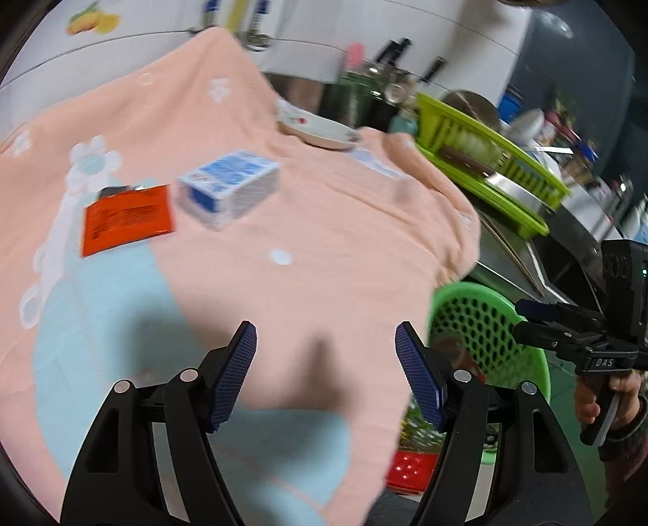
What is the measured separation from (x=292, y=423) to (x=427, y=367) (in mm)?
105

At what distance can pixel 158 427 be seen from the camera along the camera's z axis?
4.18 inches

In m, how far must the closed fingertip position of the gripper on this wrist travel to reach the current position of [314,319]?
0.068

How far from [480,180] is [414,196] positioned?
22.5 centimetres

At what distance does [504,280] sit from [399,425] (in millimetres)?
310

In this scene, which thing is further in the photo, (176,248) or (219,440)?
(176,248)

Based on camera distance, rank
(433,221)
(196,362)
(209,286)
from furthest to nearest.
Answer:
(433,221) > (209,286) > (196,362)

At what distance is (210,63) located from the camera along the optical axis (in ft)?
0.969

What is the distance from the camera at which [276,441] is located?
4.95 inches

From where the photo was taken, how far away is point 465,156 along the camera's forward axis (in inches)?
16.20

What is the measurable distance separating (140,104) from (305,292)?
39.3 cm

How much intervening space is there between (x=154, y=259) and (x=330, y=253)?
17.3cm

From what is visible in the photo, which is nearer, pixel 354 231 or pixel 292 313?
pixel 292 313

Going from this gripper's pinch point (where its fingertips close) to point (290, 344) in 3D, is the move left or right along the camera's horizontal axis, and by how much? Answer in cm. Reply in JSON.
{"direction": "left", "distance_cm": 2.6}

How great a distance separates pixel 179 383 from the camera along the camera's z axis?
0.066 meters

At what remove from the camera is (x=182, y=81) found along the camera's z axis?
0.282m

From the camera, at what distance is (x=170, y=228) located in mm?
216

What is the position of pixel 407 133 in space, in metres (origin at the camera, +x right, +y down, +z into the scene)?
(0.179, -0.281, 0.479)

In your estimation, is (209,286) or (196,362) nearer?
(196,362)

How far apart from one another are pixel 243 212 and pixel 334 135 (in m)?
0.360

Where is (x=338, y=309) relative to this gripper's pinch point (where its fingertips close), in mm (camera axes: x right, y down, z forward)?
(11, 6, 79)

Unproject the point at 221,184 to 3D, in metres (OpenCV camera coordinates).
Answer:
(-0.102, -0.075, 0.222)

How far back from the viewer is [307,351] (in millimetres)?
177

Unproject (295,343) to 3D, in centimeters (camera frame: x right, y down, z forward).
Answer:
(-2.2, 6.1, 17.9)

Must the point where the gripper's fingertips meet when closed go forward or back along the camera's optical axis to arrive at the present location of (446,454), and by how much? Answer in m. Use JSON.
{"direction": "back", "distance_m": 0.088}

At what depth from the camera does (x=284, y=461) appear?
4.62 inches

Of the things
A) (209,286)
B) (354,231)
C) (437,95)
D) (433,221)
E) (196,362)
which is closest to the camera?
(196,362)
